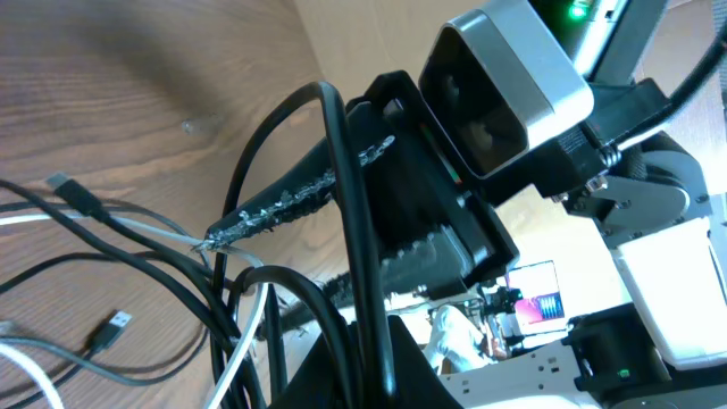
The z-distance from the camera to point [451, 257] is 140 mm.
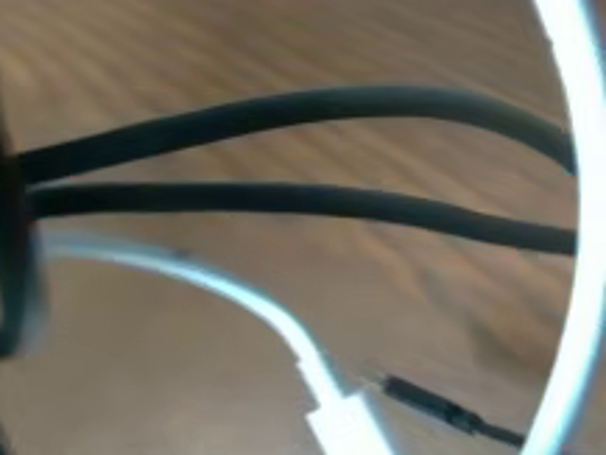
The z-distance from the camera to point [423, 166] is 397 mm.
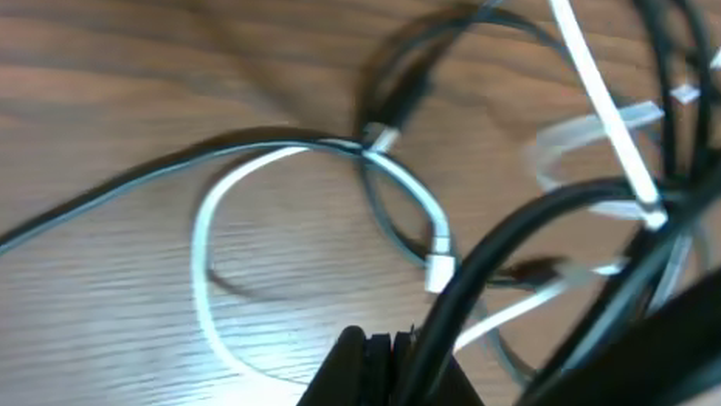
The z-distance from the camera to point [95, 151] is 195 mm.
